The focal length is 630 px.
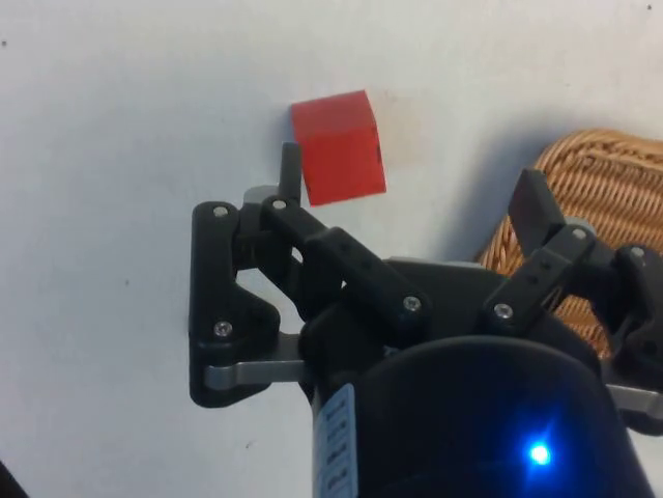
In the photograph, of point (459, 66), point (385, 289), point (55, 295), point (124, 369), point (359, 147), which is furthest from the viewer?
point (124, 369)

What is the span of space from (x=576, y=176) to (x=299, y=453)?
1.225 ft

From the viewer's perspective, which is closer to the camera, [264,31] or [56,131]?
[264,31]

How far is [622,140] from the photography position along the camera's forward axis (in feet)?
1.253

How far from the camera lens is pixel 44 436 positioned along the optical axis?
1.901ft

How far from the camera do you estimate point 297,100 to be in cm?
40.6

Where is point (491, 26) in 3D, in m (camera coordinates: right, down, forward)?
(0.097, -0.143, 0.389)

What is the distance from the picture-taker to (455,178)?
453 millimetres

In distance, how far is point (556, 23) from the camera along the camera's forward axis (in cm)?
39.2

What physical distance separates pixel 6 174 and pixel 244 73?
0.568ft

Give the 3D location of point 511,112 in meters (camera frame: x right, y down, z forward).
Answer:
(0.119, -0.099, 0.426)

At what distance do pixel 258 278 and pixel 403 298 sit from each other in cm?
36.4

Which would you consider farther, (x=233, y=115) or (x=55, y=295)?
(x=55, y=295)

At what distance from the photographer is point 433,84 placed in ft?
1.340

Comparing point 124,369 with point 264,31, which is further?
point 124,369

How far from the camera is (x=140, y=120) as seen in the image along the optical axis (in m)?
0.405

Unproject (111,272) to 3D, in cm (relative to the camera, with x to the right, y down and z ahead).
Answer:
(-16.7, 0.9, 47.5)

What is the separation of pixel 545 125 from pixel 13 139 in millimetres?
350

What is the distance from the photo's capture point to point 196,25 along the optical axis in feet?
1.223

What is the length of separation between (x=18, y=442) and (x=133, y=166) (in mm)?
317

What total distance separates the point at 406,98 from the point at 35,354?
14.11 inches

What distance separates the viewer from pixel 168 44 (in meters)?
0.378

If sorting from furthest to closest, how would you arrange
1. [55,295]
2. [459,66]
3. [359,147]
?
[55,295]
[459,66]
[359,147]
